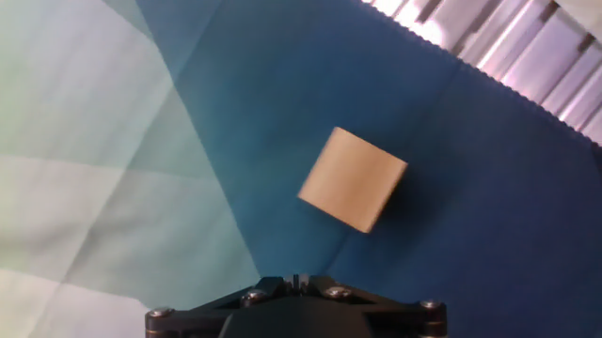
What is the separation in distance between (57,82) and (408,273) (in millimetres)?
370

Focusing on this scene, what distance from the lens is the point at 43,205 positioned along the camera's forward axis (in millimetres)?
411

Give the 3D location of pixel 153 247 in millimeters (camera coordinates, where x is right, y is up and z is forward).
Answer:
(-142, -78, 402)

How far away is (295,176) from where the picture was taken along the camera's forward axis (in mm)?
385

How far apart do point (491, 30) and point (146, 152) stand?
0.325 m

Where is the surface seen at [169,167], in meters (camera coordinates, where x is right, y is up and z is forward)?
(-0.125, -0.002, 0.396)

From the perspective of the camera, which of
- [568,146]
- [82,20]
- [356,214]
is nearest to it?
[356,214]

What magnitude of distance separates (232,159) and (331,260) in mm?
129

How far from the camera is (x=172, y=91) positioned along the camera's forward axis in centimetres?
39.2

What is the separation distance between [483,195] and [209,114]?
254 mm

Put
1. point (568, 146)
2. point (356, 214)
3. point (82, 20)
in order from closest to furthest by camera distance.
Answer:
1. point (356, 214)
2. point (568, 146)
3. point (82, 20)

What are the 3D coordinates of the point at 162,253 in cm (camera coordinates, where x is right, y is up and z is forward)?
(-13.3, -8.4, 40.1)

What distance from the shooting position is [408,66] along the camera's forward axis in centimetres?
36.9

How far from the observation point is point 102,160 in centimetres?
40.3

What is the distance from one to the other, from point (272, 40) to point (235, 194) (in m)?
0.143

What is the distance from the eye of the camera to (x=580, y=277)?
0.365 meters

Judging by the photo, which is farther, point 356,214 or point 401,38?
point 401,38

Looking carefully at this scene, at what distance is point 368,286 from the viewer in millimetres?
383

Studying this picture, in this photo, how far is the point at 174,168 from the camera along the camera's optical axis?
39.6 centimetres

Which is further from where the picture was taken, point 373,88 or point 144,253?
point 144,253

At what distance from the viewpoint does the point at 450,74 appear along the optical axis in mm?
366

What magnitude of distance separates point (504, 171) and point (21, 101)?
44.9 centimetres

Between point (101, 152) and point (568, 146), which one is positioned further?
point (101, 152)
